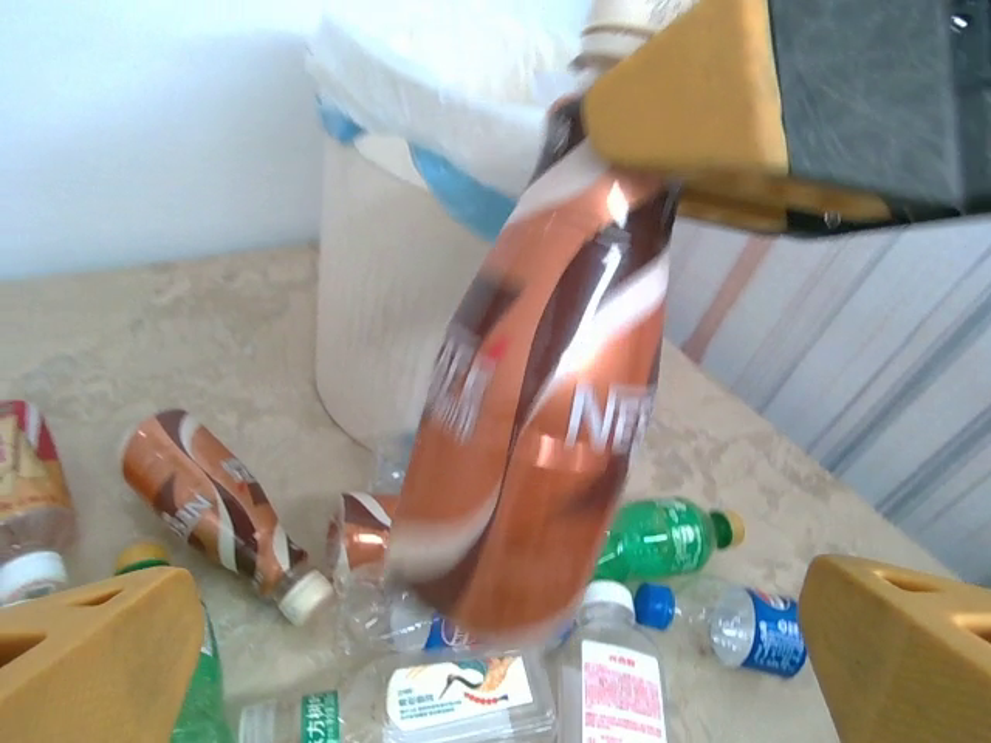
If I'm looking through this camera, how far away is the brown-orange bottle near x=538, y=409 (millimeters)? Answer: ~135 mm
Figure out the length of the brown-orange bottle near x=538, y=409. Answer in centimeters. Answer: ~11.3 cm
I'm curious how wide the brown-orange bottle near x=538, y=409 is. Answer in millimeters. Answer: ~54 mm
